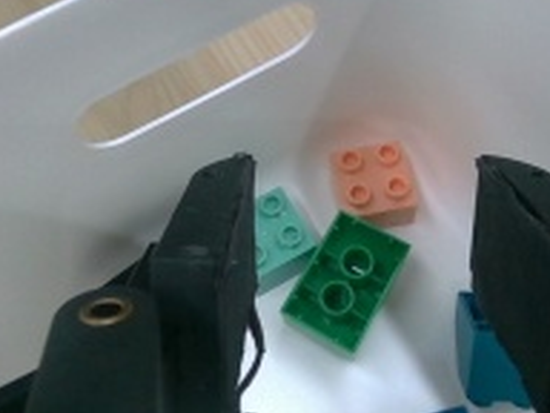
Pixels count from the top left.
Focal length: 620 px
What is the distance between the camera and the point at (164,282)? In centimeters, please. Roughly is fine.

roughly 7 cm

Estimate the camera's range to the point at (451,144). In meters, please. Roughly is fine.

roughly 0.25 m

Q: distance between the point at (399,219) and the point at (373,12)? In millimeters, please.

roughly 91 mm

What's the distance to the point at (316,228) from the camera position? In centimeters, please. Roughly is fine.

roughly 27 cm

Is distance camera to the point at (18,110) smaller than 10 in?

yes

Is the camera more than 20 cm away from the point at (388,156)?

yes

